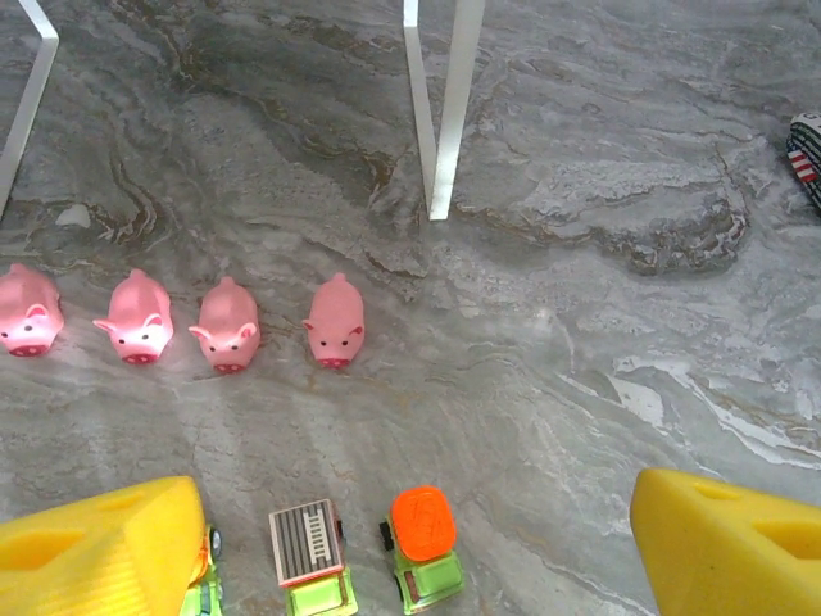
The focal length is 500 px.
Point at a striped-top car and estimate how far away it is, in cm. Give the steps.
Location: (305, 531)
Opposite edges: (275, 569), (342, 556)
Span in the image = √((342 - 275)² + (569 - 556)²) = 68 px
True span ≈ 2.7 cm
Depth = focal length × true span / span in the image = 500 × 2.7 / 68 = 19.9 cm
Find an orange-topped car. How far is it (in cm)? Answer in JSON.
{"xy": [420, 526], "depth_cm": 21.3}
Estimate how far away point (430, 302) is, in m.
0.304
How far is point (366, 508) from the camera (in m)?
0.249
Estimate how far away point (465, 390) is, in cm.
28.0
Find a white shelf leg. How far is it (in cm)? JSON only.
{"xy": [440, 159], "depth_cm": 27.9}
